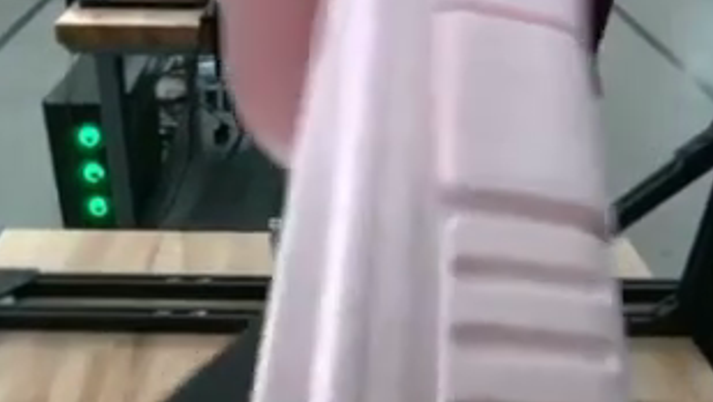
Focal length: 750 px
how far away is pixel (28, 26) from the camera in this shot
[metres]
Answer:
about 4.303 m
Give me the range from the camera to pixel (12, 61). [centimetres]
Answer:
about 382.5 cm
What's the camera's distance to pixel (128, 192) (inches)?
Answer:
about 80.4 in
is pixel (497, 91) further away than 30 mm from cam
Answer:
yes
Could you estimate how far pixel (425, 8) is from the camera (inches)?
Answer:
about 3.0 in
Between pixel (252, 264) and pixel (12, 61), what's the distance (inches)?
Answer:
about 138.4 in
